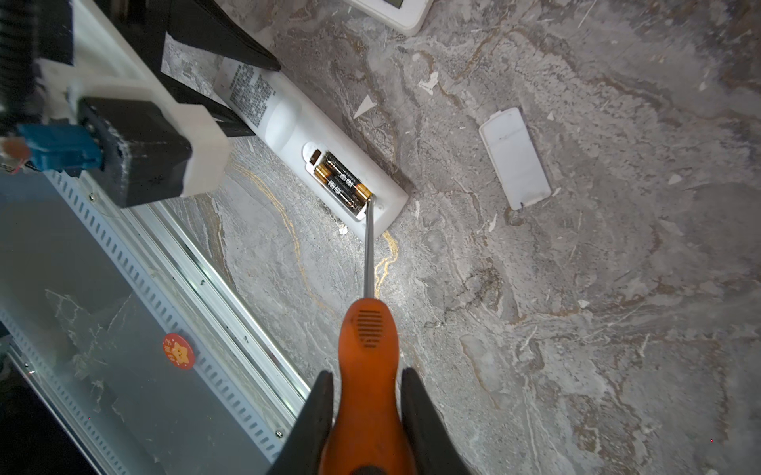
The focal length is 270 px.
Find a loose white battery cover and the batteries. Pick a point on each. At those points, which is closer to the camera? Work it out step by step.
Loose white battery cover: pixel (514, 158), depth ≈ 17.6 cm
Batteries: pixel (338, 185), depth ≈ 20.2 cm
Comparison: 17.6 < 20.2
Closer: loose white battery cover
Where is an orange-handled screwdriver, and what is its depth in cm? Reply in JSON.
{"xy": [367, 342], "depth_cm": 8.3}
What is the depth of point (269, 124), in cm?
20.7
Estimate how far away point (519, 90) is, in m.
0.169
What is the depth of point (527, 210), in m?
0.183
